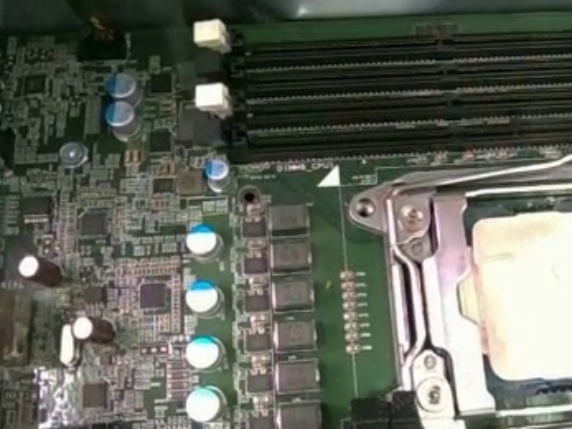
Depth to the silvery cpu cover, please.
Answer: roughly 17 cm
